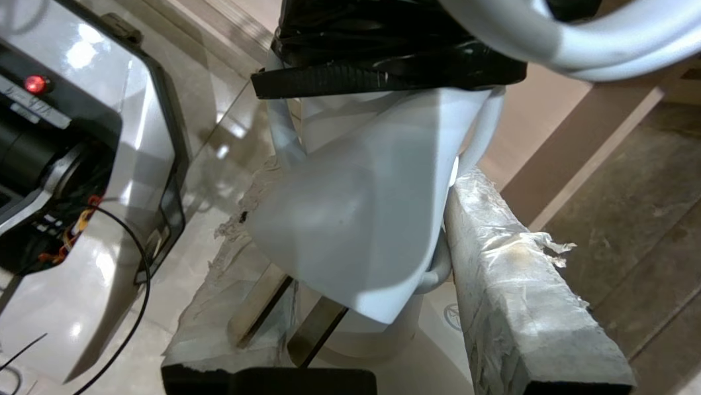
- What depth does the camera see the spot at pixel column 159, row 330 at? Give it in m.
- About 0.893m.
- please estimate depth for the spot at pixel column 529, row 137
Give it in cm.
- About 66.4cm.
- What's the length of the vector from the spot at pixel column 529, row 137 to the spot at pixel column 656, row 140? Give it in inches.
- About 7.2in.
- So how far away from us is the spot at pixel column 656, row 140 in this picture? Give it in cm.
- About 64.7cm.
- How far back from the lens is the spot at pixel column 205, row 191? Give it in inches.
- About 33.3in.
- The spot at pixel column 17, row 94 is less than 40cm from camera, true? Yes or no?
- No.
